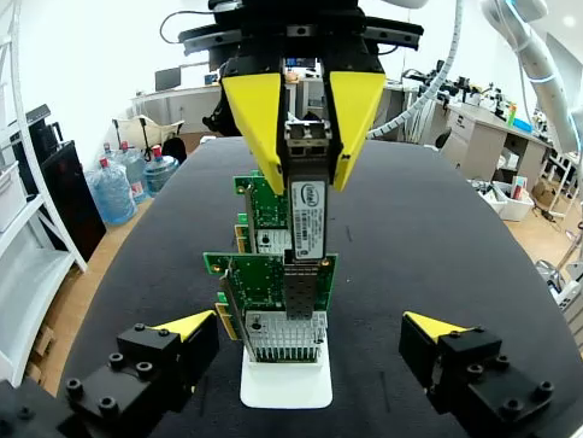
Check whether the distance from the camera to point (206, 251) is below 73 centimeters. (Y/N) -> Y
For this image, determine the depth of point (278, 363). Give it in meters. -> 0.205 meters, roughly.
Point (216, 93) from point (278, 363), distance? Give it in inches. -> Around 124.0 inches.
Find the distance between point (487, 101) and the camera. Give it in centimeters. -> Estimated at 204.1 centimeters.
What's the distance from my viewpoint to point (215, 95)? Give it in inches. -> It's roughly 108.0 inches from the lens.
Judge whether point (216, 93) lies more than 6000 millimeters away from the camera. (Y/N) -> N
